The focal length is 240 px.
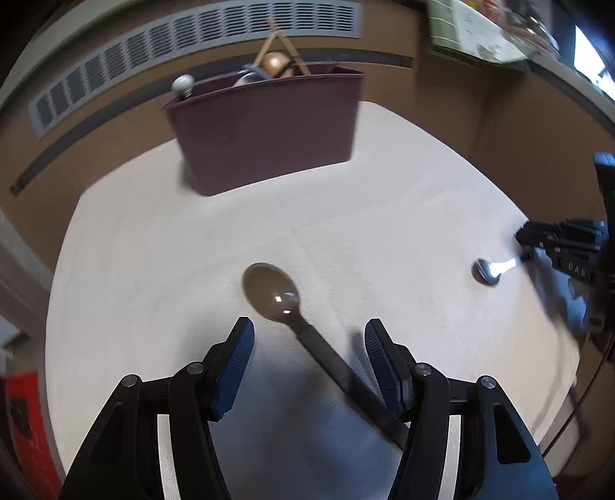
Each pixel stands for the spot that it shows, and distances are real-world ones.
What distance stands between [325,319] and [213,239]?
111 millimetres

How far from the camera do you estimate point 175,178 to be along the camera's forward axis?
0.24m

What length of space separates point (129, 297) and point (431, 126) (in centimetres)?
71.8

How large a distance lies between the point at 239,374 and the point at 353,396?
0.07 meters

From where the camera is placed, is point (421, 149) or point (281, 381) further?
point (421, 149)

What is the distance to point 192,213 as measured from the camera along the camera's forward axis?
20.3 cm

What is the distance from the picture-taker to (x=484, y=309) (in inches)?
5.52

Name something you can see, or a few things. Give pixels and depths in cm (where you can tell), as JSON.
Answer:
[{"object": "dark brown spoon", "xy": [273, 292], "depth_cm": 14.1}, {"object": "maroon bin", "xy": [265, 126], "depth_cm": 18.0}, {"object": "wall vent", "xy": [191, 50]}, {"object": "white tablecloth", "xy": [154, 250], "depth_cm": 17.7}]

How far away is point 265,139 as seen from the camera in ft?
0.62

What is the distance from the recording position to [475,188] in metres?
0.23

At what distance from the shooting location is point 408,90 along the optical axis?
0.40m

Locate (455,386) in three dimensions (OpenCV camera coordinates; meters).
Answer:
(0.053, 0.045, 0.064)

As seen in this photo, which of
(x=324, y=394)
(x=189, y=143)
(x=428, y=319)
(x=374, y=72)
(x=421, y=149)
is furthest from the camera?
(x=374, y=72)

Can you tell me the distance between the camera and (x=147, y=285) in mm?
157

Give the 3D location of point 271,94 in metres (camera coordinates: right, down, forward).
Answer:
(-0.030, -0.134, 0.156)

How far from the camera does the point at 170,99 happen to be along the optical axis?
0.837ft

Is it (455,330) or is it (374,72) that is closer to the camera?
(455,330)

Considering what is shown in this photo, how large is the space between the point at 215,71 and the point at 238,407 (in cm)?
41.5
